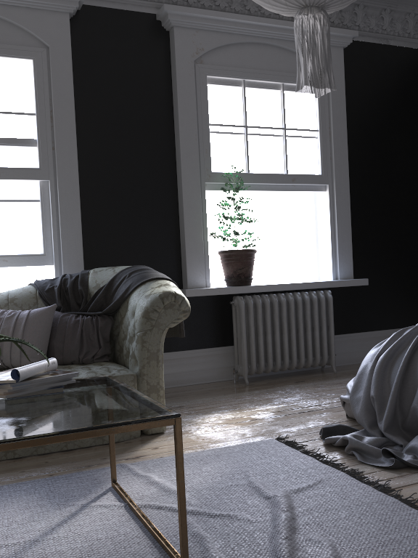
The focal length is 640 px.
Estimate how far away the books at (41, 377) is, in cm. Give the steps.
Opposite edges: (0, 381), (78, 374)
Real span ~ 37.4 cm
Span in pixels = sqrt((78 - 0)**2 + (381 - 374)**2) = 78 px
Depth = focal length * real span / span in pixels = 640 * 37.4 / 78 = 306.9 cm
